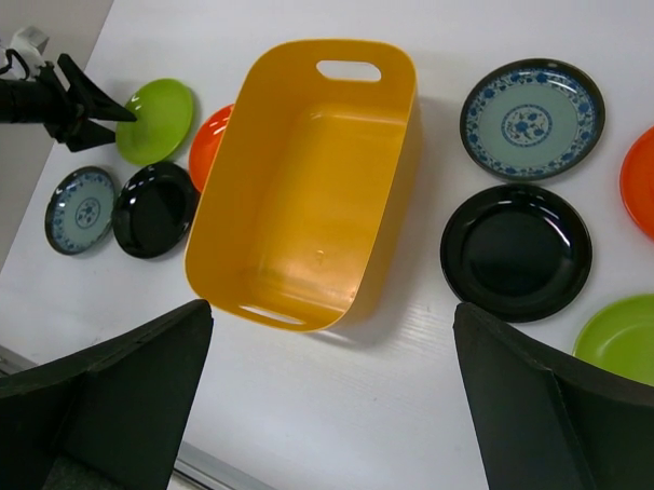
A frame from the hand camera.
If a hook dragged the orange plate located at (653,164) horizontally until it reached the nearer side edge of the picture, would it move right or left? right
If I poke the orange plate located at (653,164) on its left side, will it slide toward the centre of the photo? no
